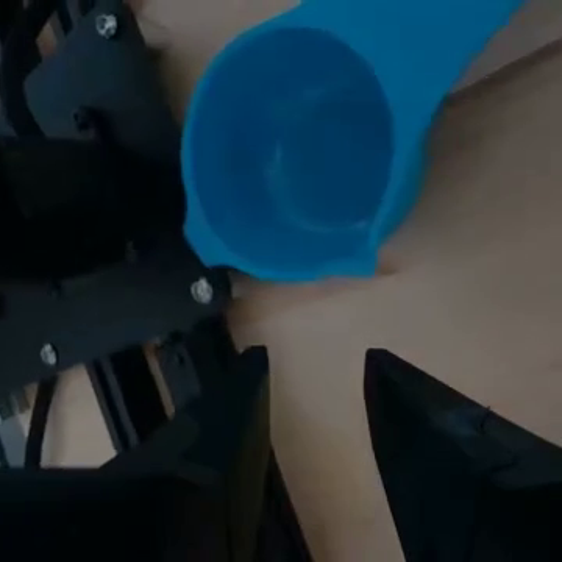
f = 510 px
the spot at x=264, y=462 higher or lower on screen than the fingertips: Lower.
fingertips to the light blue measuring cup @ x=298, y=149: 3 mm left, then 41 mm up, then 78 mm forward.
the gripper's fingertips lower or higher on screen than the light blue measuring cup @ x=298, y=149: Lower.
